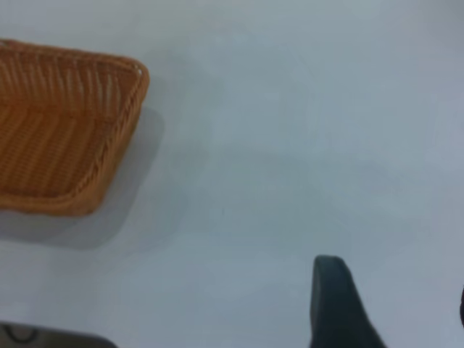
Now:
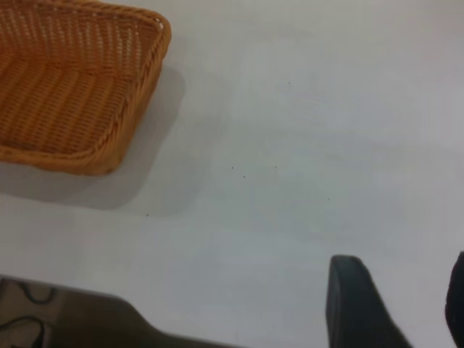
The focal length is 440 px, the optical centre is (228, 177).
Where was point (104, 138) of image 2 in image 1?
[85, 181]
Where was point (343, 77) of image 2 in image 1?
[314, 114]
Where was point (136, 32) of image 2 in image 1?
[116, 78]
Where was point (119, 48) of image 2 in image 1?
[99, 93]
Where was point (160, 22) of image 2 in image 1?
[138, 69]
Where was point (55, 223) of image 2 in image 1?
[37, 265]
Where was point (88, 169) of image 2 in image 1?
[70, 211]
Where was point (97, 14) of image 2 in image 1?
[77, 61]
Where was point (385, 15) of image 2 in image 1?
[351, 55]
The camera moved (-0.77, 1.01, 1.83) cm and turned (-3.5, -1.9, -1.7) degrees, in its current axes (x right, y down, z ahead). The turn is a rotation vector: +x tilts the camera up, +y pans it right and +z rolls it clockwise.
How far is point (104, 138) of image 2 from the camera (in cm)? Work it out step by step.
Match in image 1: (85, 181)
Lens distortion: small
Corrected for the turn = (85, 181) rotated by (3.5, 1.9, 1.7) degrees = (101, 150)
Parallax in y = 150 - 138 = 12 px
Pixels from centre = 150 - 177 = -27 px
Depth = (focal length × move down - pixels from centre × move ahead) / parallax = (440 × 1.01 - (-27) × 1.83) / 12 = (444.4 - (-49.41)) / 12 = 493.81 / 12 = 41.2 cm
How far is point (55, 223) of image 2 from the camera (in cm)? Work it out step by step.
Match in image 1: (37, 265)
Lens distortion: small
Corrected for the turn = (37, 265) rotated by (3.5, 1.9, 1.7) degrees = (54, 231)
Parallax in y = 231 - 223 = 8 px, too small to triangulate
Depth ≈ 45.5 cm
